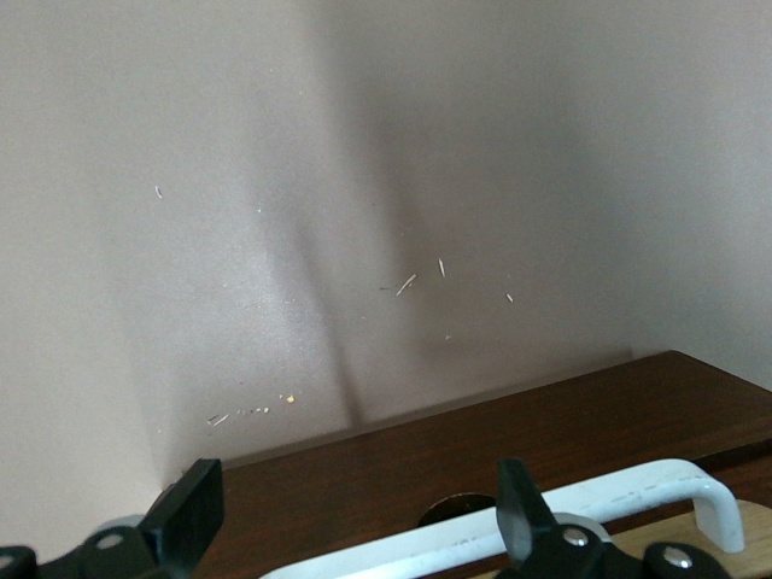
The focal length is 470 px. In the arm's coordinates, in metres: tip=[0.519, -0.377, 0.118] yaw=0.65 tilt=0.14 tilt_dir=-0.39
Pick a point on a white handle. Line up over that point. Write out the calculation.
White handle: at (465, 539)
Spot straight below the gripper: (358, 354)
Offset right in the picture ≈ 0.032 m
Offset up in the picture ≈ -0.009 m
Picture right, in the arm's axes = (cos(yaw), sin(yaw)) = (cos(0.65), sin(0.65)) = (0.796, 0.605)
Picture up, in the arm's axes = (-sin(yaw), cos(yaw)) = (-0.605, 0.796)
Move = offset right × picture right + offset up × picture up = 0.032 × (0.796, 0.605) + (-0.009) × (-0.605, 0.796) = (0.031, 0.012) m
New position = tip + move = (0.519, -0.377) + (0.031, 0.012) = (0.550, -0.365) m
Distance to move = √(0.031² + 0.012²) = 0.033 m
Already lined up (within 0.02 m)? 0.033 ≥ 0.02, so no
